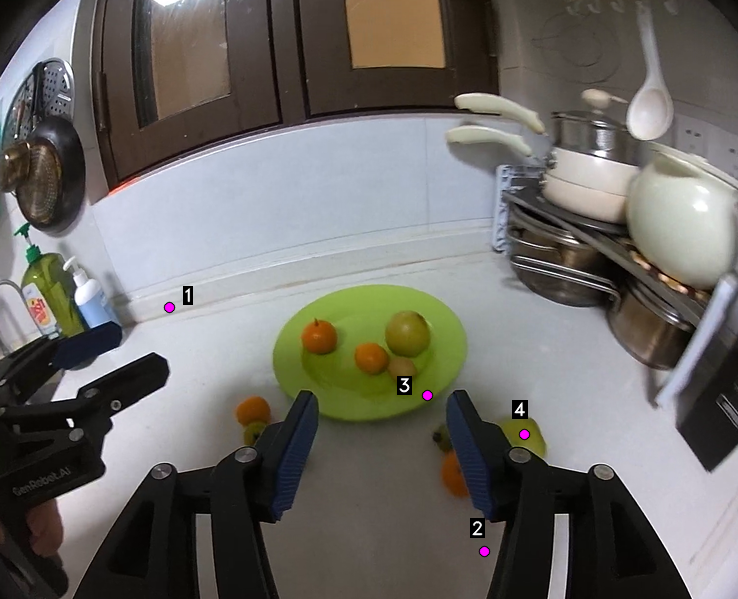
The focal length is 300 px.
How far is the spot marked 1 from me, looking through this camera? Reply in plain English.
The depth is 18 inches.
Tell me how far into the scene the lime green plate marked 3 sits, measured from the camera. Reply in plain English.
The depth is 10 inches.
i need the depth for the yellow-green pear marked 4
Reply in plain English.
It's about 7 inches away.
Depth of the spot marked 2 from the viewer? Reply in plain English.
Around 6 inches.
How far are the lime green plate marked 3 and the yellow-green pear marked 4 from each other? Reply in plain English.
Approximately 4 inches.
